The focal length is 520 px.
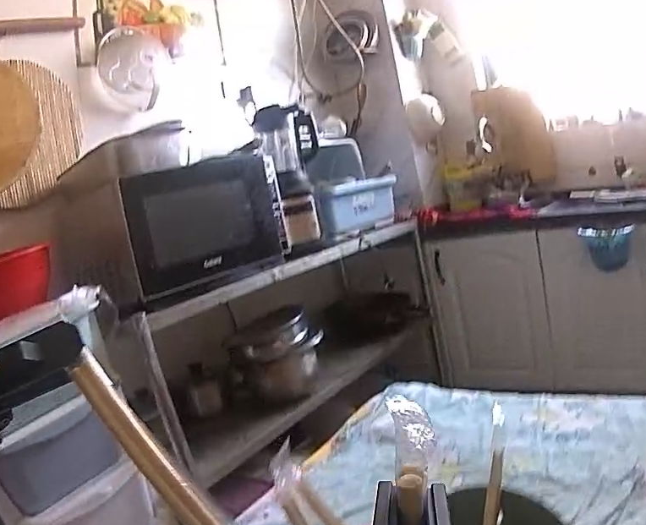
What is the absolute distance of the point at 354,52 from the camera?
2018 mm

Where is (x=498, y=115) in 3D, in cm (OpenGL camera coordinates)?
(72.5, 66.3, -210.6)

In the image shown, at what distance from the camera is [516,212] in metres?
1.68

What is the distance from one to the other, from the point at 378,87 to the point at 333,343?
1.10 m

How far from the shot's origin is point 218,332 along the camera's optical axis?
156.5 cm

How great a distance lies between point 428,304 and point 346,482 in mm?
1295

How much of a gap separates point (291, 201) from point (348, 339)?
21.84 inches

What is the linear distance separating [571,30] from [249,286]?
1809mm

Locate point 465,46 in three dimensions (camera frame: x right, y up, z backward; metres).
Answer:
(0.597, 1.015, -2.173)

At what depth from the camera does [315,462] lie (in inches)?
26.61

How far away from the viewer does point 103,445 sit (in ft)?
2.96

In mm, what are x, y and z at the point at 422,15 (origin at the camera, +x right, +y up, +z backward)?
(387, 1118, -2106)

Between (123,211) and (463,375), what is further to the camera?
(463,375)

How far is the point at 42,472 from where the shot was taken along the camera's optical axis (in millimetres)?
788

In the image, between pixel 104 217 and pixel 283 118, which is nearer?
pixel 104 217

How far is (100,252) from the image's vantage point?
41.58 inches

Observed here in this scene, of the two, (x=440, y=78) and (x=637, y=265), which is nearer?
(x=637, y=265)

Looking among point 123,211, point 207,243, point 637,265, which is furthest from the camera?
point 637,265

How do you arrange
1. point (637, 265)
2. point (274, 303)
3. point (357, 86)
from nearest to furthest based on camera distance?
point (637, 265), point (274, 303), point (357, 86)

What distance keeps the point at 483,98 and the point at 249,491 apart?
184.0cm

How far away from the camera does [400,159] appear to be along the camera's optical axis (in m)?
2.13

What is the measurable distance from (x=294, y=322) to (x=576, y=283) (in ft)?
3.07

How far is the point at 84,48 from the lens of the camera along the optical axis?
1.30 meters
